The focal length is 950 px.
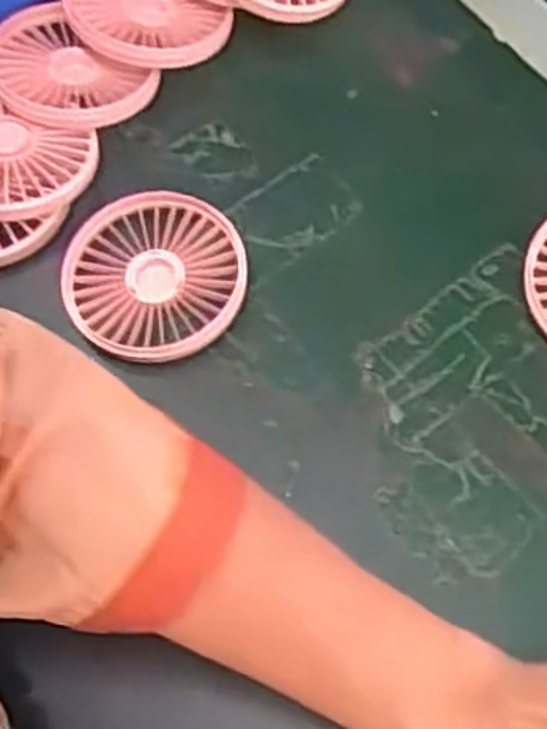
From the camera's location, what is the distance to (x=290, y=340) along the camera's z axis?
0.460m

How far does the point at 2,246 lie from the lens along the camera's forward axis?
48.7 cm

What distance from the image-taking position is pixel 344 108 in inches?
20.10

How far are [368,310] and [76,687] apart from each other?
0.218 metres

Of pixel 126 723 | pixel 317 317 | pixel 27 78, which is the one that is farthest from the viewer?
pixel 27 78

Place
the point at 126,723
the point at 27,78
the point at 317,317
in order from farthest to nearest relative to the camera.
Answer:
the point at 27,78 > the point at 317,317 > the point at 126,723

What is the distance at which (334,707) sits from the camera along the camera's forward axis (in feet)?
1.083

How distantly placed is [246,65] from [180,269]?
127 millimetres

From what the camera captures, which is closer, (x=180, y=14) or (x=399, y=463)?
(x=399, y=463)

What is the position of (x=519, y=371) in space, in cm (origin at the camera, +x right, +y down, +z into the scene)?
(11.5, 0.3, 44.3)

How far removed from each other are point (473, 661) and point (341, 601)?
2.01 inches

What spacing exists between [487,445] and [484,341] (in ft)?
0.171

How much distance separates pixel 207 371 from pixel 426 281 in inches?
4.51

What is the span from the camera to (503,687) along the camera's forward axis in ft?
1.049

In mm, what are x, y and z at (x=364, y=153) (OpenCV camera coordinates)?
(47, -107, 498)

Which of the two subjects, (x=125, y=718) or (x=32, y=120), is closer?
(x=125, y=718)

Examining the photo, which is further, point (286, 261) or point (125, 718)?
point (286, 261)

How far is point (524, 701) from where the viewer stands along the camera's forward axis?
315 mm

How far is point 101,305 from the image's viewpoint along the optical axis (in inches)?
18.56

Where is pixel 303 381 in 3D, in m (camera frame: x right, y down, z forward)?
(0.014, 0.008, 0.453)

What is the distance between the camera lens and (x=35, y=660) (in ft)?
1.373

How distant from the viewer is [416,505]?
42.2cm

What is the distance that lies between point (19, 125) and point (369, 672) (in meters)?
0.329
